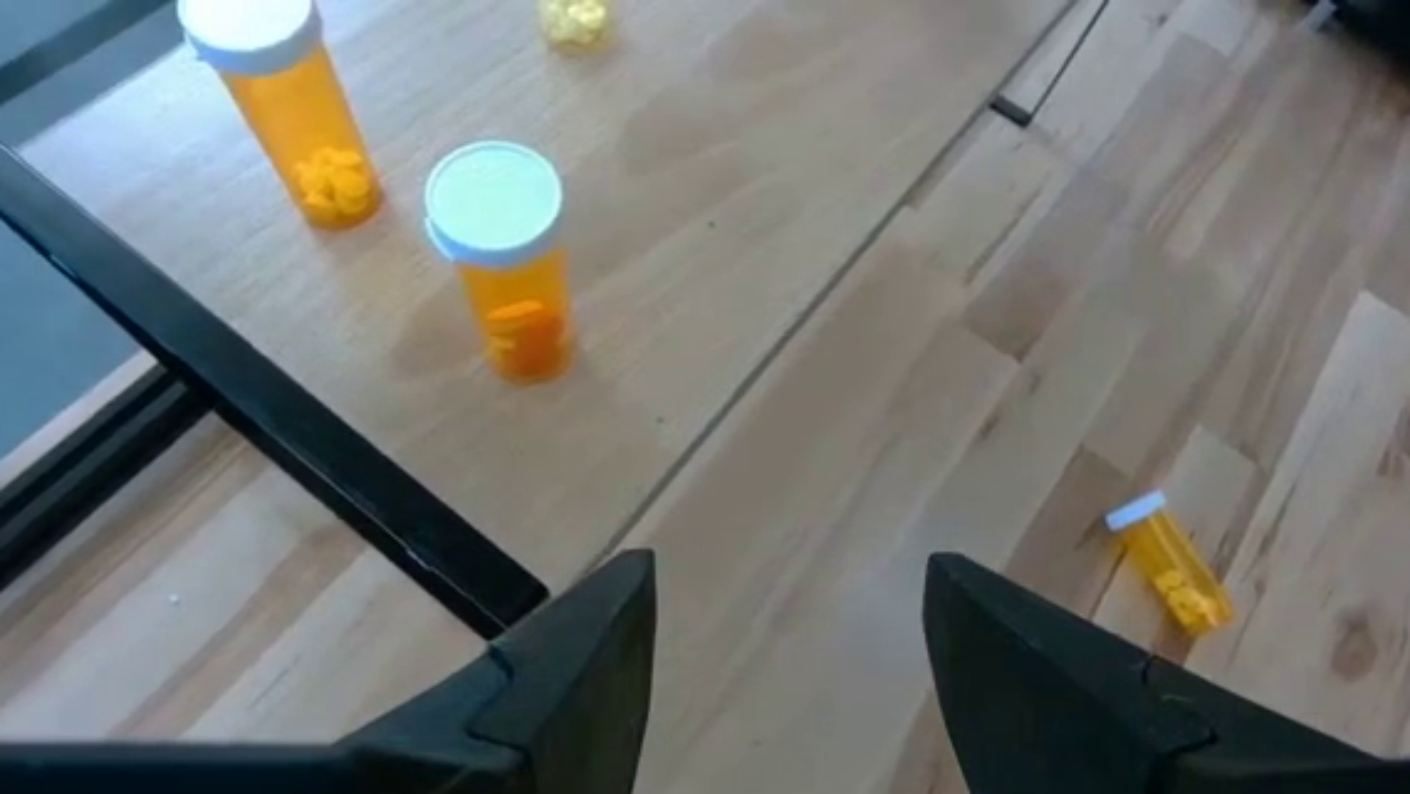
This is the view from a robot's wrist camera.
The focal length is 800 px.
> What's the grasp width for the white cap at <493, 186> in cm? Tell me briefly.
Just about 2.5 cm.
